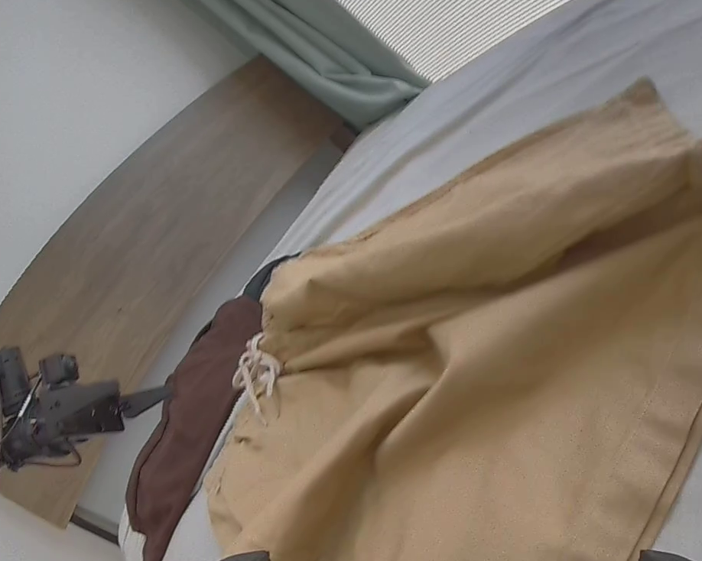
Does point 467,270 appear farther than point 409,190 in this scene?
No

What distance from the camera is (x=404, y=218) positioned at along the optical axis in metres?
0.447

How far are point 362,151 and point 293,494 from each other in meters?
1.073

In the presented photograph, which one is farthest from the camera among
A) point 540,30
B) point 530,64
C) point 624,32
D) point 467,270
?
point 540,30

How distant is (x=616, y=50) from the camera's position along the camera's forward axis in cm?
36.1

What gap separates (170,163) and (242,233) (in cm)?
29.0

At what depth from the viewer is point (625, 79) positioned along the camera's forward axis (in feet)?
0.977

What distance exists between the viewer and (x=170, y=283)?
1039 mm

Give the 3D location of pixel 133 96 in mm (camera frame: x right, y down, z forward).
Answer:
(-671, -563, 1147)

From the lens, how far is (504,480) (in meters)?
0.137

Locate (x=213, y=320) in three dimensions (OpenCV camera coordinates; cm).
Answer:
(-23.4, 6.2, 67.9)

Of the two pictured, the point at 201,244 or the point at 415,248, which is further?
the point at 201,244

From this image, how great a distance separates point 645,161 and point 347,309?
0.224m

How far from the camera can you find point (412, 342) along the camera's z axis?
0.240m

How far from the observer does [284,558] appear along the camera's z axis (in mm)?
185

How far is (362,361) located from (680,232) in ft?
0.720

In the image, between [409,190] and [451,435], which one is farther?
[409,190]

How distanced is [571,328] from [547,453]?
55 mm

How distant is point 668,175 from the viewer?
12.0 centimetres

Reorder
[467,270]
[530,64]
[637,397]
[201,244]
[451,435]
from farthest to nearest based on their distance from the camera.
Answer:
1. [201,244]
2. [530,64]
3. [467,270]
4. [451,435]
5. [637,397]

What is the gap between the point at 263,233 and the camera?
1.224 meters

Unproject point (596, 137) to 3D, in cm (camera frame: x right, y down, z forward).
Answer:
(17.2, -11.3, 25.3)

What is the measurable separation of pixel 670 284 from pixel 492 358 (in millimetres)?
84
